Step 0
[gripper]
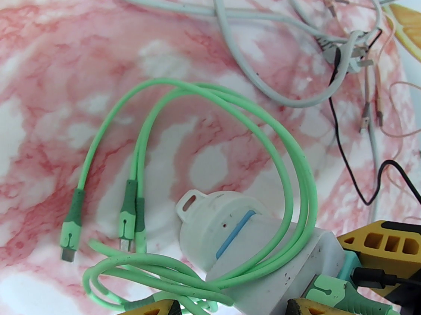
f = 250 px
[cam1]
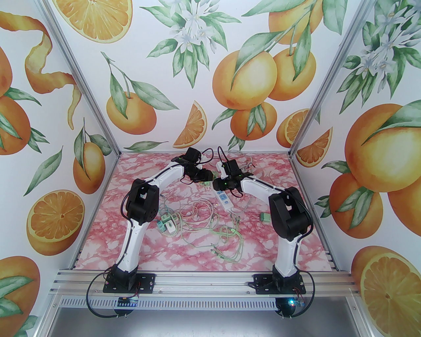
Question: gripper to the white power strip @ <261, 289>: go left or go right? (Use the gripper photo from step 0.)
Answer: right

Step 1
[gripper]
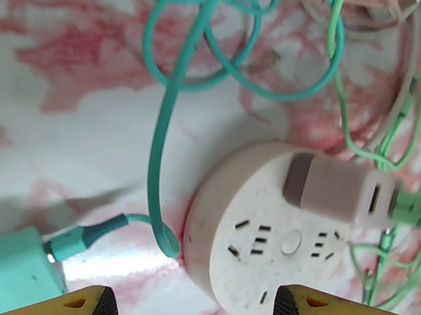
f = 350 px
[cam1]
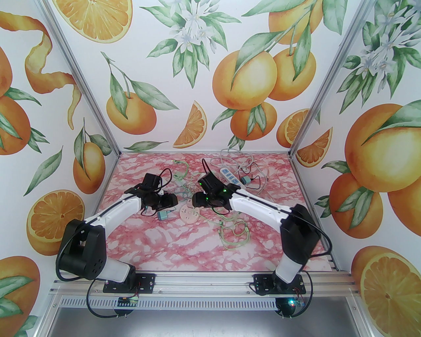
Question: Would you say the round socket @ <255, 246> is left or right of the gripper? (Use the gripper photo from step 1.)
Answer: right

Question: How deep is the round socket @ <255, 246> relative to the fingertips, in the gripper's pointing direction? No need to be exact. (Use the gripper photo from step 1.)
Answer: 6 cm

